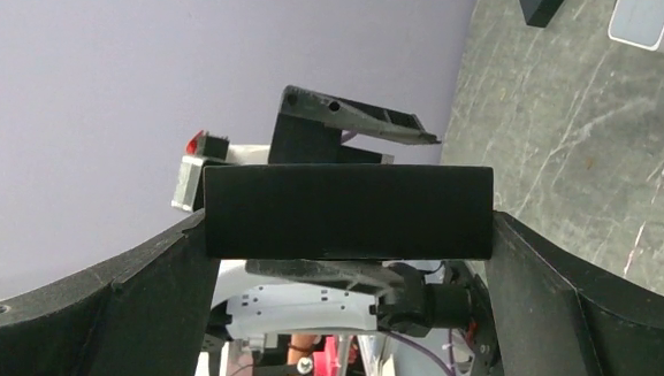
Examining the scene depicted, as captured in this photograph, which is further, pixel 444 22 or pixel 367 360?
pixel 367 360

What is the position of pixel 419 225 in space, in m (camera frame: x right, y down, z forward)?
(0.023, 0.010, 0.132)

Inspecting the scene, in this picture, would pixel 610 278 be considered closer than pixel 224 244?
Yes

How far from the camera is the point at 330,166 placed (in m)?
0.134

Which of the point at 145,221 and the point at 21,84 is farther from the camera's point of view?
the point at 145,221

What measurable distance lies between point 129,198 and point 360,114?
68.6cm

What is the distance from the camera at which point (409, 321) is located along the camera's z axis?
2.141ft

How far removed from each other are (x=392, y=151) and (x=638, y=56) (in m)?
0.532

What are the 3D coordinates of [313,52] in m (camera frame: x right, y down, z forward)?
(-0.030, -0.228, 0.832)

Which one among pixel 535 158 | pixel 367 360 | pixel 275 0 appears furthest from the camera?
pixel 367 360

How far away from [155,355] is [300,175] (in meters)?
0.055

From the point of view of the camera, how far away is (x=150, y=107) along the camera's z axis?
85.2 centimetres

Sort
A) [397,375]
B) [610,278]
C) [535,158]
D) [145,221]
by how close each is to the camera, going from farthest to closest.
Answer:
[397,375], [145,221], [535,158], [610,278]

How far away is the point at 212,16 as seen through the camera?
80.0cm

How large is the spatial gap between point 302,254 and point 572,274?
70 millimetres

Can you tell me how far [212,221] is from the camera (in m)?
0.133

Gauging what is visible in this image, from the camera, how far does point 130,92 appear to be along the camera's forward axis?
0.839m

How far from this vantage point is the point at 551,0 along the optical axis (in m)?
0.534

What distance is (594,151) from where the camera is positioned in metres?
0.466

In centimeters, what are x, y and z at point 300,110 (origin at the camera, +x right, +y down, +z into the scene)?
(-2.2, -5.6, 36.2)

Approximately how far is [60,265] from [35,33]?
1.343 feet

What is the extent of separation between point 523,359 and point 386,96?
79.3cm

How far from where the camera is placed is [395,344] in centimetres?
108.1
